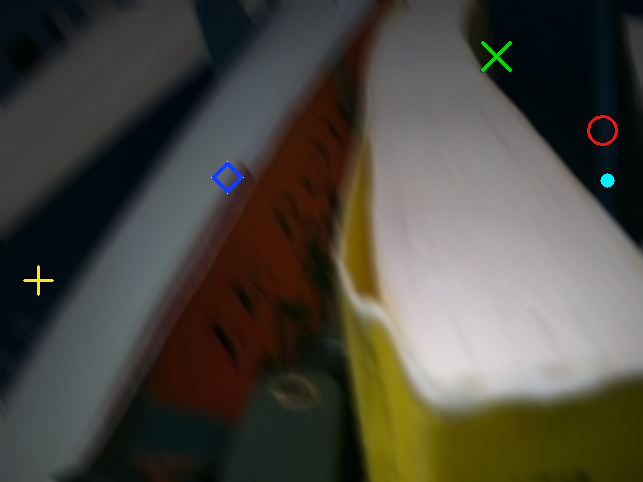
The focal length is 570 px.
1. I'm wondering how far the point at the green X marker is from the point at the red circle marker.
11 centimeters.
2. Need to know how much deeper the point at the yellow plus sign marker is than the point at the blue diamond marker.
2 centimeters.
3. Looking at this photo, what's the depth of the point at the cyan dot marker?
11 centimeters.
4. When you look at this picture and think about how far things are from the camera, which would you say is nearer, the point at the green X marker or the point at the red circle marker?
The point at the red circle marker.
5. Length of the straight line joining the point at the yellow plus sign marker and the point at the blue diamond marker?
5 centimeters.
